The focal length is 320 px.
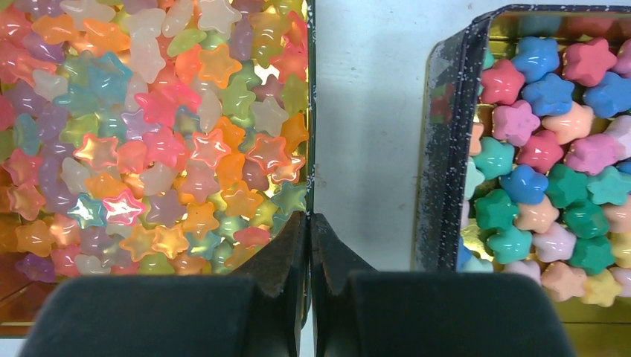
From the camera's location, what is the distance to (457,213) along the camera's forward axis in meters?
0.14

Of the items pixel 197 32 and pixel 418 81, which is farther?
pixel 418 81

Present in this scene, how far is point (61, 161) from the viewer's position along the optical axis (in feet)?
0.56

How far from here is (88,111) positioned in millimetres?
163

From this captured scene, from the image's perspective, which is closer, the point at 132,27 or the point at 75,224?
the point at 132,27

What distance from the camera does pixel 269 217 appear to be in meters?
0.18

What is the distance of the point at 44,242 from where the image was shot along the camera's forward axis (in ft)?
0.59

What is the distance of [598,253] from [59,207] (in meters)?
0.30

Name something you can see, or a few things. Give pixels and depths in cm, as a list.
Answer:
- opaque candies (551, 171): 17.9 cm

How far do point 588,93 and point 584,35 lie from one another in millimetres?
29

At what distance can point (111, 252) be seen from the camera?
0.587ft

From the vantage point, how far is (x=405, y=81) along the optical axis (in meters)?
0.18

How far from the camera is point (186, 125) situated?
165mm

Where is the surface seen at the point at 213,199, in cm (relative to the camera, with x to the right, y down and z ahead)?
(-5.4, 1.2, 17.6)

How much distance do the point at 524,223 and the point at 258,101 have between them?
0.16 meters

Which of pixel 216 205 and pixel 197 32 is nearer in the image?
pixel 197 32

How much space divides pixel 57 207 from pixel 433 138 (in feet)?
0.68

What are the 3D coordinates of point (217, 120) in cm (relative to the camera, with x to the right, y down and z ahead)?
(-4.9, -3.0, 16.5)
